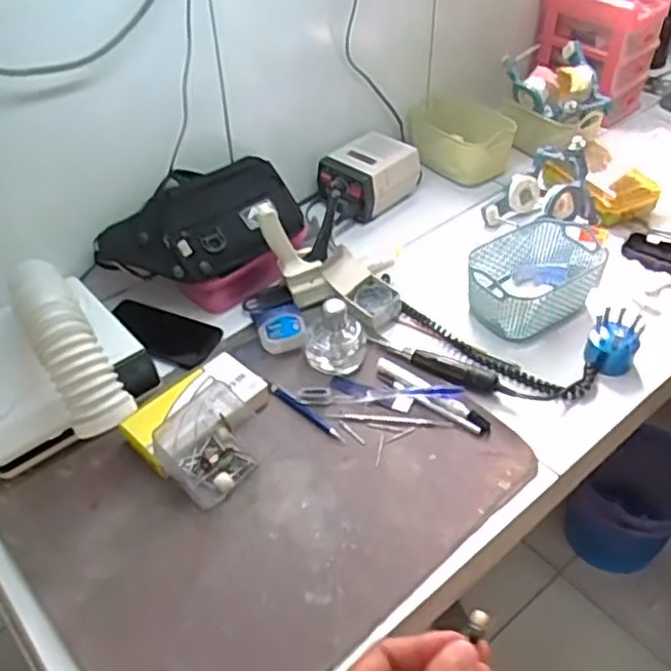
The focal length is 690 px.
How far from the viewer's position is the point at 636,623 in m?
1.404

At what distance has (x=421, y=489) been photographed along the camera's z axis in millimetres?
730

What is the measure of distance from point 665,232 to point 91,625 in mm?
915

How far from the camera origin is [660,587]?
144.1 centimetres

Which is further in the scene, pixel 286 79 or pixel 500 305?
pixel 286 79

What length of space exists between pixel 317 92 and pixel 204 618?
0.823 metres

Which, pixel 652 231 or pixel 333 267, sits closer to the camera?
pixel 333 267

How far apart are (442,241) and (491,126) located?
271mm

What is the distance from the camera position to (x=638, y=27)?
1.185 m

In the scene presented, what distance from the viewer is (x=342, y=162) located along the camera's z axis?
105.7 centimetres

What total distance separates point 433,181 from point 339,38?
27.5 centimetres

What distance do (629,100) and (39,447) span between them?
1225 mm

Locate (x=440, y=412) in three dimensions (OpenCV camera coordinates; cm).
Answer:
(12.1, 8.9, 79.3)

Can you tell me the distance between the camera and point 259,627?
623 mm

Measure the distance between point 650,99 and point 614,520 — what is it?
2.759ft

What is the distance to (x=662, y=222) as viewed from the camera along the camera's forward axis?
1053 mm

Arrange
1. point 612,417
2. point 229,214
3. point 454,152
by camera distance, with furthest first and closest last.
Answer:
point 454,152, point 229,214, point 612,417

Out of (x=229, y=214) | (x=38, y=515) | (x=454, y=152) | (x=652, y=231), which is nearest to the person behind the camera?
(x=38, y=515)

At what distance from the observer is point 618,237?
1.030 m

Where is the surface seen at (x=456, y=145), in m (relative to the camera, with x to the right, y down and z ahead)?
(0.197, -0.311, 1.130)

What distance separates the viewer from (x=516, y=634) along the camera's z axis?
1.404m

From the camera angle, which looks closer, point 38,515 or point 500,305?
point 38,515

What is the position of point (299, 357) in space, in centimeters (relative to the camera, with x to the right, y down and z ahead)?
(-4.6, 2.8, 86.3)
